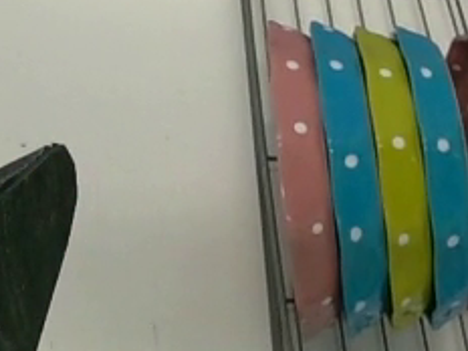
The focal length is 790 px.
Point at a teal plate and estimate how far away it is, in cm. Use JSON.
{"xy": [343, 186], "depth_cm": 41.2}
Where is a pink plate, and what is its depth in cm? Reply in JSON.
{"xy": [299, 186], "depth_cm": 40.6}
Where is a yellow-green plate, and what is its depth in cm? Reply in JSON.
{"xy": [394, 178], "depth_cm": 42.4}
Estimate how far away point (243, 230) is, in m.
0.57
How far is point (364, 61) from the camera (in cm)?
45.5
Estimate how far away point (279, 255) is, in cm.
55.9
